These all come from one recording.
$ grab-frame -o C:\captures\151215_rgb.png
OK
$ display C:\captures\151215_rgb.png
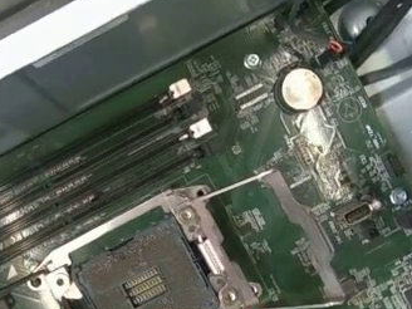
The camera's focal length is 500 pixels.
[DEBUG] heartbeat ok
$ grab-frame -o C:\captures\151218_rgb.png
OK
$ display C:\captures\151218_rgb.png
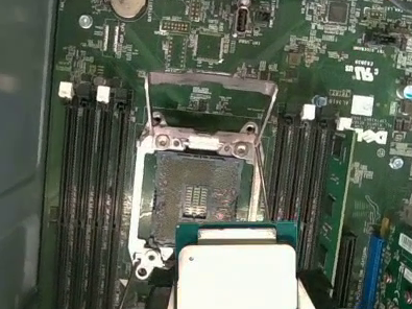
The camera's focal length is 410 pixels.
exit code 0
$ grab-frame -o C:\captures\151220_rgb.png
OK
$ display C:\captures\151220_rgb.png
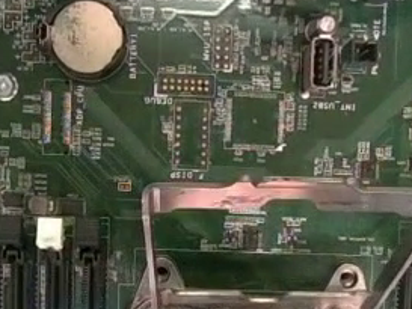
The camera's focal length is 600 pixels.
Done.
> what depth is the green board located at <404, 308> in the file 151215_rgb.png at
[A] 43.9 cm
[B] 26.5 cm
[B] 26.5 cm
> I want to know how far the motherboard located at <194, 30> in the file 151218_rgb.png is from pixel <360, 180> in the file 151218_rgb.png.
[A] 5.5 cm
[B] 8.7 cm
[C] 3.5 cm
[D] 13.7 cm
[D] 13.7 cm
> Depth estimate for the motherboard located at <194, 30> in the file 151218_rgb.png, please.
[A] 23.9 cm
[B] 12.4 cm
[A] 23.9 cm
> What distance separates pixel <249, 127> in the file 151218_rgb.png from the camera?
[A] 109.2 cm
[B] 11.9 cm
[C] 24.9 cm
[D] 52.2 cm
[C] 24.9 cm
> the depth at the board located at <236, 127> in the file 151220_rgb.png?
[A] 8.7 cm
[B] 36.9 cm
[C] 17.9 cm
[C] 17.9 cm
